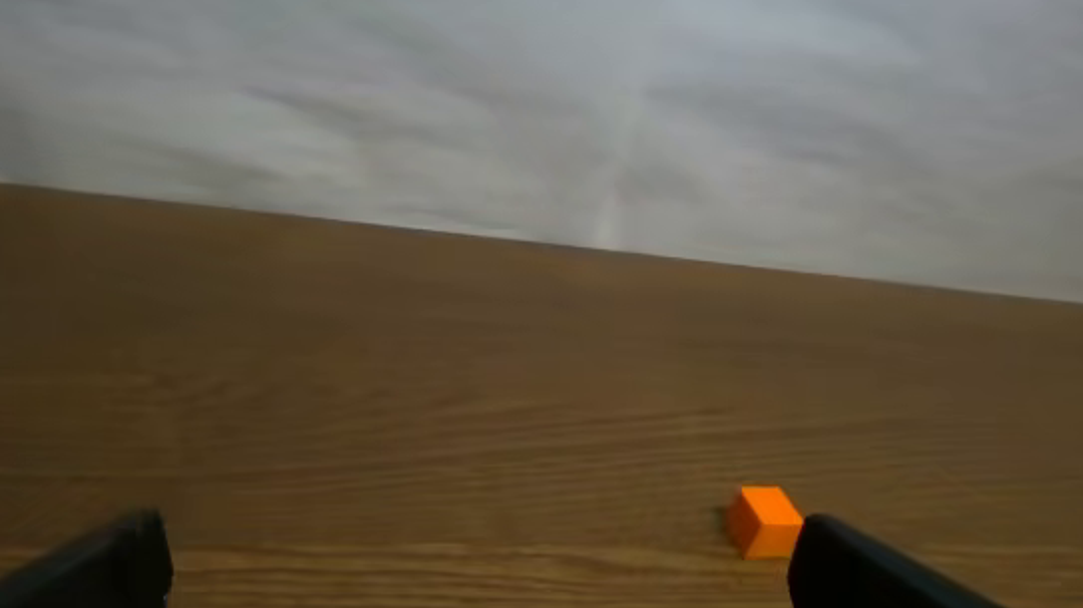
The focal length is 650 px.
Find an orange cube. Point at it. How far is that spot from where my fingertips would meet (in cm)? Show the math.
Where the fingertips would meet: at (473, 554), depth ~ 9.6 cm
Orange cube: at (762, 519), depth ~ 33.8 cm
Ahead = object depth - fingertip depth = 33.8 - 9.6 = 24.2 cm
Right of the fingertips ~ 15.2 cm
Down from the fingertips ~ 7.2 cm
Distance = sqrt(ahead**2 + right**2 + down**2) = sqrt(24.2**2 + 15.2**2 + 7.2**2) = 29.5 cm
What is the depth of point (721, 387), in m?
0.486
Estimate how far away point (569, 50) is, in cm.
57.5
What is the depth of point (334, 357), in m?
0.430
